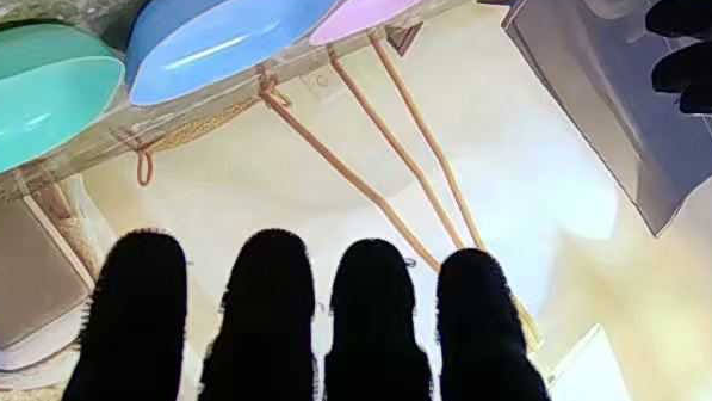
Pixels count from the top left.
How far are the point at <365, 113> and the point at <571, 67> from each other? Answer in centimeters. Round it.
I get 38 centimeters.
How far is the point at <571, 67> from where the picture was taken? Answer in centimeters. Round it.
The camera is 101 centimeters from the point at <571, 67>.
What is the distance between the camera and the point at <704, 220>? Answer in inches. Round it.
It's roughly 42 inches from the lens.
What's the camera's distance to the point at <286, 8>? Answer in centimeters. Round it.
36 centimeters.
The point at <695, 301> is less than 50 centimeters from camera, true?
no
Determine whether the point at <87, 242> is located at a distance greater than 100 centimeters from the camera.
no
